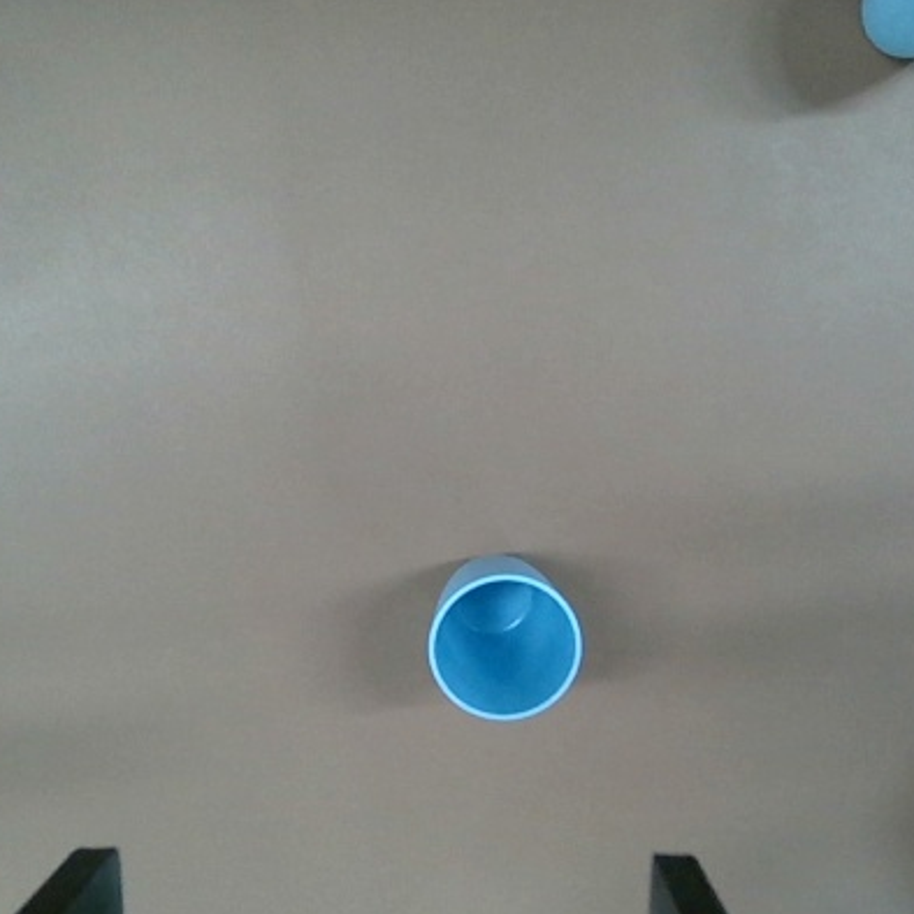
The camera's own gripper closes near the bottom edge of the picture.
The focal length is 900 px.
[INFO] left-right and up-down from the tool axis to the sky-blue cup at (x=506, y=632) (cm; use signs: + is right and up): [+5, -4]
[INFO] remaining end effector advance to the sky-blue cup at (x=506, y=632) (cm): 39
